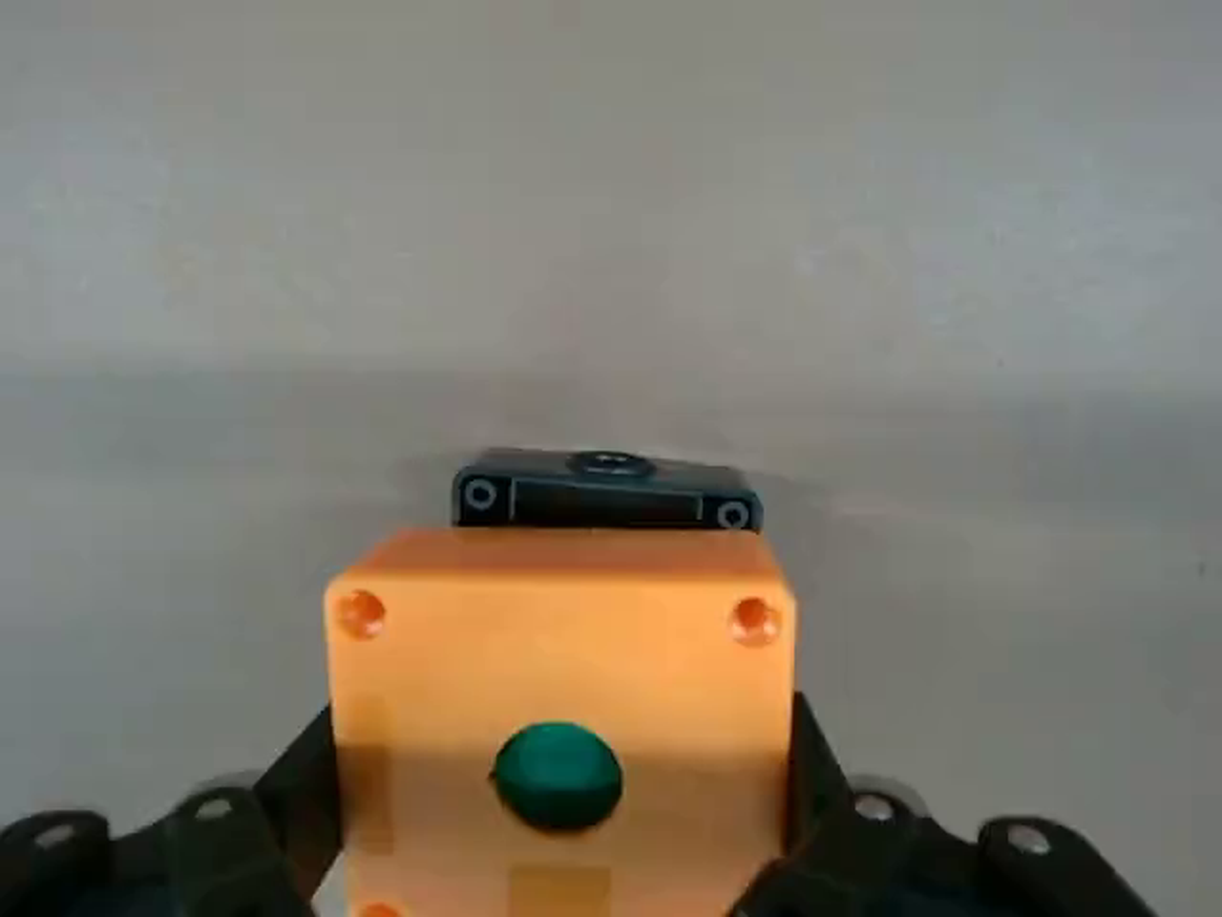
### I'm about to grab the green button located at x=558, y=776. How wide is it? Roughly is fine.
2 centimetres

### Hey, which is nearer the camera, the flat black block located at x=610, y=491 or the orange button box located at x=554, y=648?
the orange button box

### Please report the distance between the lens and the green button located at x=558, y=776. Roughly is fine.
13 centimetres

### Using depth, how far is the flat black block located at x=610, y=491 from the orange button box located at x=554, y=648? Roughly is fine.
5 centimetres

